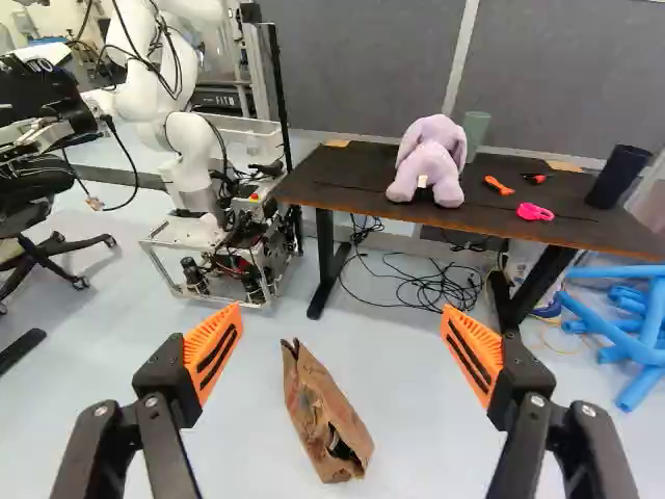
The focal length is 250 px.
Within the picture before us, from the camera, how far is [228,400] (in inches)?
36.13

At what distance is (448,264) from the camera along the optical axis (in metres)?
1.499

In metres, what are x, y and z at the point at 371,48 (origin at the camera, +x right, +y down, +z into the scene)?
(0.122, -0.871, 0.998)

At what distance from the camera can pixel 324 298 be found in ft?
4.012

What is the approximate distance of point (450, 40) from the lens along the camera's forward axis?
933 millimetres

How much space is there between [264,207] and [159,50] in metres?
0.542

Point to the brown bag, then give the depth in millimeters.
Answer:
(326, 425), 599 millimeters

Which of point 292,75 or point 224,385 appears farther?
point 292,75

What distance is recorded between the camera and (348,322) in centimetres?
117.6

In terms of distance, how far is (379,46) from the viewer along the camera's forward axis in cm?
98.7

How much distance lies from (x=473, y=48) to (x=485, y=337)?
124.9 centimetres

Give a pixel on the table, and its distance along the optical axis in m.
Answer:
(344, 179), 0.861 m

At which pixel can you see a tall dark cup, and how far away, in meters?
(618,177), 0.702 meters

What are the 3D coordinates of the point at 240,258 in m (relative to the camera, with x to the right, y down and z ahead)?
(-0.435, -0.011, 1.069)

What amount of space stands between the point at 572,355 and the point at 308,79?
1.712 meters

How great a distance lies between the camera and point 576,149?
1031mm

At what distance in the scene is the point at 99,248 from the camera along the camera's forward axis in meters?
1.567

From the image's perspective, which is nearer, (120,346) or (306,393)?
(306,393)

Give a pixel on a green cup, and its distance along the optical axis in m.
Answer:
(477, 136), 0.936 m

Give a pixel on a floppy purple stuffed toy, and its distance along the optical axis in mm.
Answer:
(429, 164), 665 mm

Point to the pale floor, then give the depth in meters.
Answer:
[416, 425], 0.869 meters

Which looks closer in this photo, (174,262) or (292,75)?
(292,75)

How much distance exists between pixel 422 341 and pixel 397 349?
12.7 centimetres
